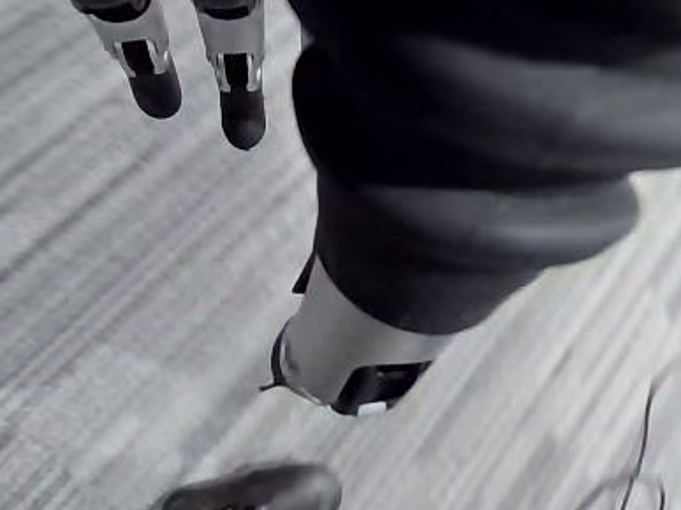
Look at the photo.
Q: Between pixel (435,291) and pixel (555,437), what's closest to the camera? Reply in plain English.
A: Comparing pixel (435,291) and pixel (555,437), the smaller distance from the camera belongs to pixel (435,291).
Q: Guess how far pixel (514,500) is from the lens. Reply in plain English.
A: By my estimate, pixel (514,500) is 0.815 m from the camera.
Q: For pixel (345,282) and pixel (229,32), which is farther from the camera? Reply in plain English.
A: Between pixel (345,282) and pixel (229,32), the more distant from the lens is pixel (229,32).
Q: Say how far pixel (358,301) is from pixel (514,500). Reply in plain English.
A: A string stretched from pixel (358,301) to pixel (514,500) would measure 0.832 m.
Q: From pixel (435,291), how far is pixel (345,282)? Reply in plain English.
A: Pixel (435,291) and pixel (345,282) sit about 0.015 m from each other.
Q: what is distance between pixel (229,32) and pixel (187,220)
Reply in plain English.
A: The actual distance between pixel (229,32) and pixel (187,220) is close to 0.482 m.
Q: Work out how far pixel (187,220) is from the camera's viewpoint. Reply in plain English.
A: Pixel (187,220) lies at roughly 0.597 m from the camera.
